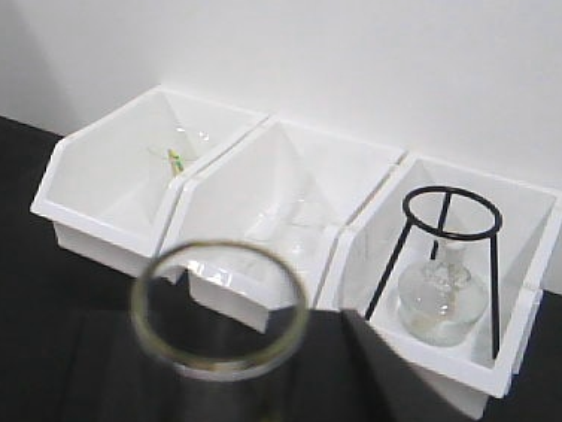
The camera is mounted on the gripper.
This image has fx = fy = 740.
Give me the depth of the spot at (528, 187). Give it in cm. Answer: Roughly 75.2 cm.
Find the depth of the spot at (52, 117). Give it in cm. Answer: Roughly 101.6 cm.
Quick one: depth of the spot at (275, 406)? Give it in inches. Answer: Roughly 3.5 in.
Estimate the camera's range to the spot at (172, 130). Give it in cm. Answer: Roughly 90.2 cm.
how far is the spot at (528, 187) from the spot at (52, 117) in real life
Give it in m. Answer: Roughly 0.632 m.
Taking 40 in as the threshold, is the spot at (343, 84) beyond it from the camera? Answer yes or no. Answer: No.
